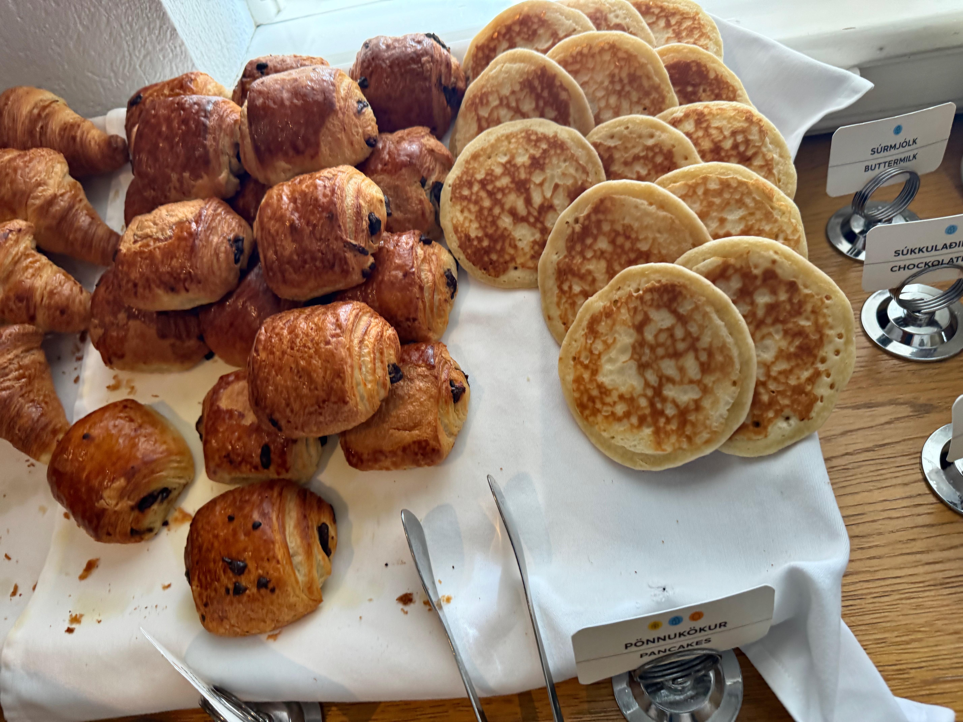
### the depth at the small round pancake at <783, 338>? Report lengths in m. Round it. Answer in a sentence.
Looking through the camera, the small round pancake at <783, 338> is about 0.34 m away.

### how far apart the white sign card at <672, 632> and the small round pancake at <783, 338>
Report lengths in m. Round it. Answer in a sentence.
The Euclidean distance from the white sign card at <672, 632> to the small round pancake at <783, 338> measures 0.14 m.

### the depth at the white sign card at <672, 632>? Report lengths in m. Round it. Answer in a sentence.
Looking through the camera, the white sign card at <672, 632> is about 0.29 m away.

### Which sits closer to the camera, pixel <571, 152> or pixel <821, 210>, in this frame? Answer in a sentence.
Of pixel <571, 152> and pixel <821, 210>, the shallower in depth is pixel <571, 152>.

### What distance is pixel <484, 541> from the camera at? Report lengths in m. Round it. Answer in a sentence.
Pixel <484, 541> has a depth from the camera of 0.35 m.

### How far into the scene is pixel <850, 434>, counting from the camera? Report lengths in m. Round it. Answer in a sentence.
Looking through the camera, pixel <850, 434> is about 0.39 m away.

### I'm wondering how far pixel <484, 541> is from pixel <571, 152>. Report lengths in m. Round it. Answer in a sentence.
The Euclidean distance from pixel <571, 152> to pixel <484, 541> measures 0.21 m.

